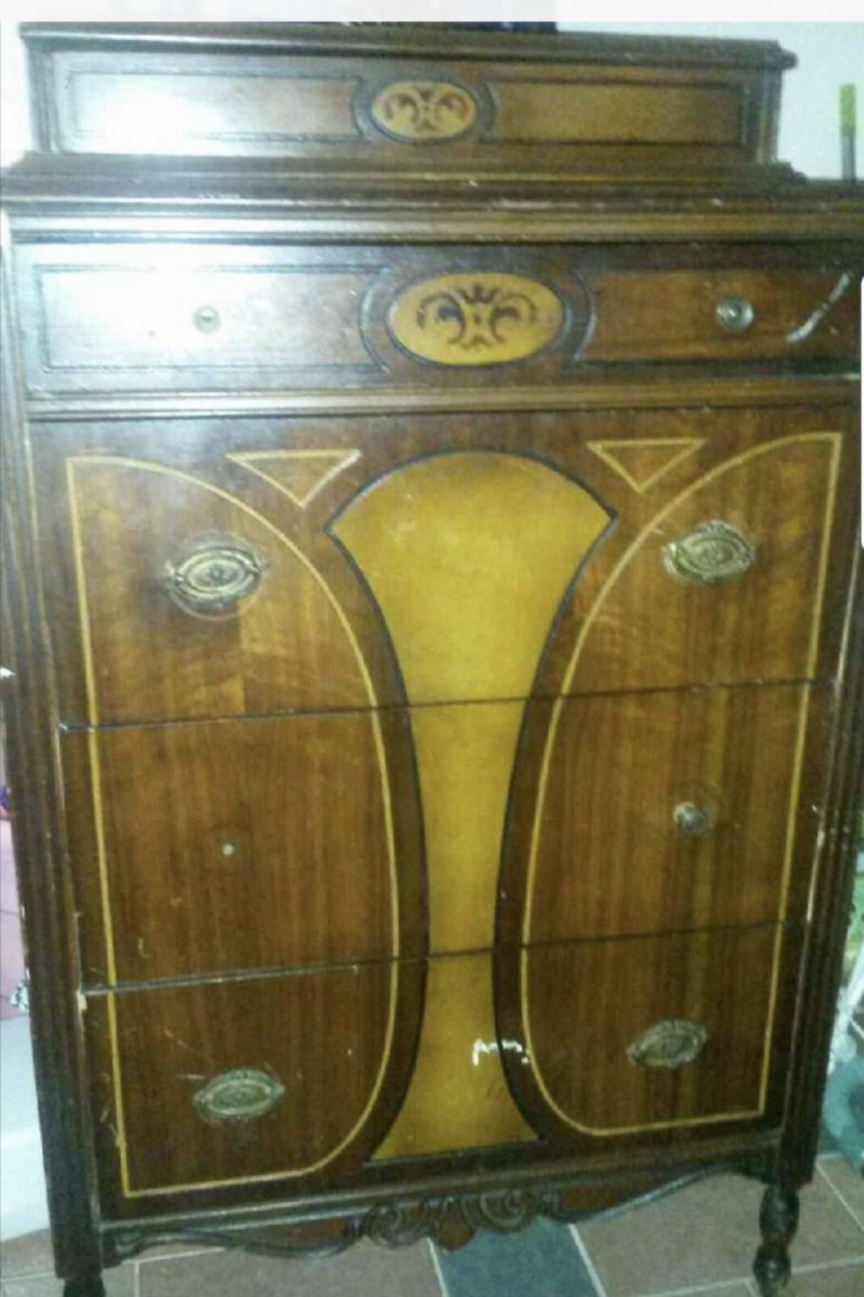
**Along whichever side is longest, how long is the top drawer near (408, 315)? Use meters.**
0.83

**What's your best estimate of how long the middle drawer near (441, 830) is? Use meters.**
0.83

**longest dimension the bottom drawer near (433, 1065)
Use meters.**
0.81

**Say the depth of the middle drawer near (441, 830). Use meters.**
1.95

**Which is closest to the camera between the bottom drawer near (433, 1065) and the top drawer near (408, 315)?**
top drawer

